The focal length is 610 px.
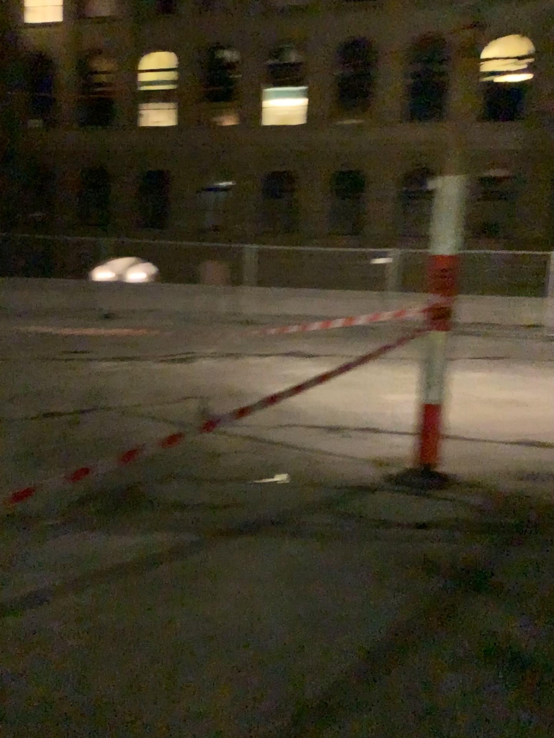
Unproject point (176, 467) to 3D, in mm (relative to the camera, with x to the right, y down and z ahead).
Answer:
(-684, 728, 4211)

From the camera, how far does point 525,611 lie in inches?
98.5

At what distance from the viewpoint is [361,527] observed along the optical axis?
330 centimetres

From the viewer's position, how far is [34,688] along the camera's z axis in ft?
6.59

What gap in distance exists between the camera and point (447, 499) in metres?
3.74

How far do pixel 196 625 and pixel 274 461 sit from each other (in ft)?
6.67

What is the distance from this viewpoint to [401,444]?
4.81 metres

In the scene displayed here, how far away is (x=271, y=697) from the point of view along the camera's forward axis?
1.98m

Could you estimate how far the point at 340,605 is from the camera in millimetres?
2525

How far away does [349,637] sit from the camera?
2.31 meters

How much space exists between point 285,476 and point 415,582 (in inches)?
58.2

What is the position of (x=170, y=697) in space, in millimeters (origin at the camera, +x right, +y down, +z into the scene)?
(-341, 1087, 1982)

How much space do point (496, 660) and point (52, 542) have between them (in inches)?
83.2

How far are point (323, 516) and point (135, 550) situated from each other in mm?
1051

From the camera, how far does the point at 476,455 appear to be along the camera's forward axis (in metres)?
4.61

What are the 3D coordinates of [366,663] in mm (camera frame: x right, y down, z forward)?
(318, 1062, 2158)

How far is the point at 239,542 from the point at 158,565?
0.44 meters
